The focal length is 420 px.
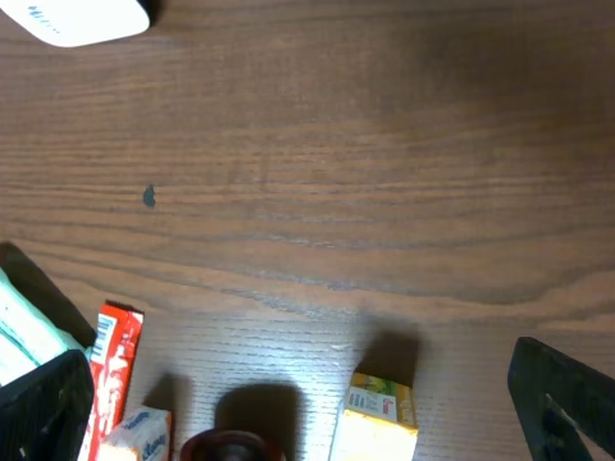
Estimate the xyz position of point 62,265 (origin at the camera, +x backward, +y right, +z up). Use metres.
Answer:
(-0.305, -0.185, -0.027)

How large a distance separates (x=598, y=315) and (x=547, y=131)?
11.0 centimetres

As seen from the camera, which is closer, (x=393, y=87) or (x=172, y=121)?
(x=393, y=87)

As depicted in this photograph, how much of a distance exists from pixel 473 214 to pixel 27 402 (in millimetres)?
239

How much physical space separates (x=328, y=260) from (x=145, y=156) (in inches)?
5.89

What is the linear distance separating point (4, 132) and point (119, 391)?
220 millimetres

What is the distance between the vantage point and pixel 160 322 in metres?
0.291

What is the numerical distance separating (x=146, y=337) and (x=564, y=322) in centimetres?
26.9

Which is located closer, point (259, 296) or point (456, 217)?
point (456, 217)

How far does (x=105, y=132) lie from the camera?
0.977 feet

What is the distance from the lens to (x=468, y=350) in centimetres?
25.5

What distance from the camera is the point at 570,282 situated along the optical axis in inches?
9.63

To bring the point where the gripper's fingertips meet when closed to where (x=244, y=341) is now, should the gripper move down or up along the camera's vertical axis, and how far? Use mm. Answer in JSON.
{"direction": "down", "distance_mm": 40}

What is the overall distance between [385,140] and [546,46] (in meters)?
0.106

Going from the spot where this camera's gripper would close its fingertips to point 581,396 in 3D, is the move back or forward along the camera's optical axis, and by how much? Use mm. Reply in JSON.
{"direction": "back", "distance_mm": 21}

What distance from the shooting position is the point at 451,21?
0.839 ft

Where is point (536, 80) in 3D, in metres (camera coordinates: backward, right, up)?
(-0.248, 0.134, 0.088)

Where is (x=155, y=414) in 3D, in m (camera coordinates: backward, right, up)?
(-0.280, -0.104, -0.126)

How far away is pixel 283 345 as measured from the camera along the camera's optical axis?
0.903 feet

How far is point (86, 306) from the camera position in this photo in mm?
302

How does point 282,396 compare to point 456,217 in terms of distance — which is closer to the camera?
point 456,217

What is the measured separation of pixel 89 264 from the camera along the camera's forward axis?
30.1 cm

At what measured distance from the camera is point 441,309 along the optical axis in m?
0.257

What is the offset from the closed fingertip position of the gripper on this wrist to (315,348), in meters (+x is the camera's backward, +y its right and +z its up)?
(-0.177, 0.009, -0.043)

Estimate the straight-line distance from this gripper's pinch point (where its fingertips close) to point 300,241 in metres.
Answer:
0.180
